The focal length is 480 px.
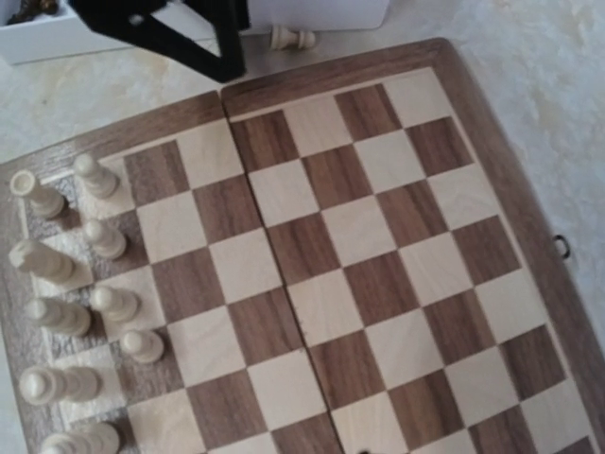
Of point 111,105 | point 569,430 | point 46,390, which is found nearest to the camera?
point 46,390

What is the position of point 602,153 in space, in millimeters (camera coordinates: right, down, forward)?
(201, -49, 285)

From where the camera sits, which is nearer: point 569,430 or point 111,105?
point 569,430

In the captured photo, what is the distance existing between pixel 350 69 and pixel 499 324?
160 mm

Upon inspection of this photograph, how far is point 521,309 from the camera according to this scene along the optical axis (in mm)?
228

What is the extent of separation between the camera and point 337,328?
22.3 cm

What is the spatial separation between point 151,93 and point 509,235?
0.737 feet

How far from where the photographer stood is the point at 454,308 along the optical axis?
0.746ft

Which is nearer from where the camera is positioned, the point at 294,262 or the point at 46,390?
the point at 46,390

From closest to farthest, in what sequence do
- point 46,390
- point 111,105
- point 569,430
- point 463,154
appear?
point 46,390 < point 569,430 < point 463,154 < point 111,105

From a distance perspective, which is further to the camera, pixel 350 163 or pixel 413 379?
pixel 350 163

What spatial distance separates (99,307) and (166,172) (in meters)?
0.080

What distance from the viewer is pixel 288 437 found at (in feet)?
0.680

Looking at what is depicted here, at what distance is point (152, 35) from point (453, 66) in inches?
6.77

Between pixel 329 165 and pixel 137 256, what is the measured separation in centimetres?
10.7

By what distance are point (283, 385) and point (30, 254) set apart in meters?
0.126

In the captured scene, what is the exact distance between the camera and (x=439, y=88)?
0.871 ft

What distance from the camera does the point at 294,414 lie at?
8.28 inches

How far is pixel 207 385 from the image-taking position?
0.213 metres

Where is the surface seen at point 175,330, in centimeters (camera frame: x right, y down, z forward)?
(-5.8, 4.9, 22.0)

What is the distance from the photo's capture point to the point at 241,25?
0.867 feet

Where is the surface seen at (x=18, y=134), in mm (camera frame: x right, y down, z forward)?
(-177, -58, 277)

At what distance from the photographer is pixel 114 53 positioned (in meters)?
0.296
